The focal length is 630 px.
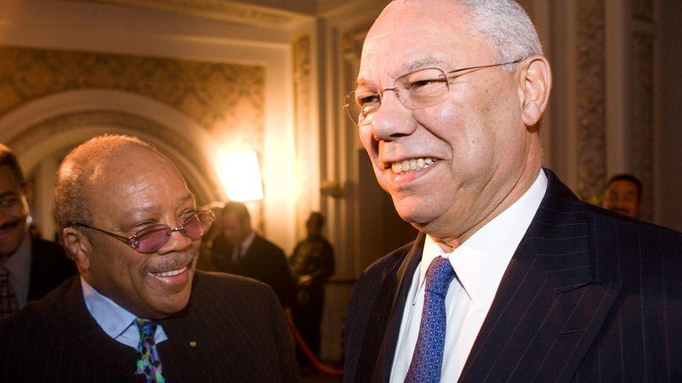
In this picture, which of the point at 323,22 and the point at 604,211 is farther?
the point at 323,22

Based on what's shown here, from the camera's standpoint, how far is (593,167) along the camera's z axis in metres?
4.61

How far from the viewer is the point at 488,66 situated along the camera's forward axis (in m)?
1.12

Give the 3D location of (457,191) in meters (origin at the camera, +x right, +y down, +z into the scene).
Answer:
(0.21, 0.00, 1.14)

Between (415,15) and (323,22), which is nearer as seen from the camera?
(415,15)

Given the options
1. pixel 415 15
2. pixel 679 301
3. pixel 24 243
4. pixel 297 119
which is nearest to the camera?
pixel 679 301

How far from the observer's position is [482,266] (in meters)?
1.17

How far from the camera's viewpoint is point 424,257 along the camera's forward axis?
4.47 ft

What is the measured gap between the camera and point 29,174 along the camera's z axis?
757 centimetres

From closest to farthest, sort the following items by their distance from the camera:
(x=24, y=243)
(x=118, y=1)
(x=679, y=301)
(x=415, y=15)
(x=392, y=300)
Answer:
1. (x=679, y=301)
2. (x=415, y=15)
3. (x=392, y=300)
4. (x=24, y=243)
5. (x=118, y=1)

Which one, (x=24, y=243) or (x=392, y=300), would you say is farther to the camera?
(x=24, y=243)

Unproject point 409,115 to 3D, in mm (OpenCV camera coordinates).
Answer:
(125, -138, 1147)

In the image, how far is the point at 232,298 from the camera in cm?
190

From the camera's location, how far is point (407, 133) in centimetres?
115

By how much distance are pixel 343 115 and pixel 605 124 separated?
320 cm

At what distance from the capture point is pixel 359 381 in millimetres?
1353

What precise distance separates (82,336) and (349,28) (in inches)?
228

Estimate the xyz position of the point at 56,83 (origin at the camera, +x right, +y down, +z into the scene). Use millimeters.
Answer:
(-3036, -1154, 6715)

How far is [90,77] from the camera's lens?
6870 mm

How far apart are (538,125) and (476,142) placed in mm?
199

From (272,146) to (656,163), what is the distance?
181 inches

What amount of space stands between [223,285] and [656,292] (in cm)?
129

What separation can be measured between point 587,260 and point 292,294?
430 centimetres
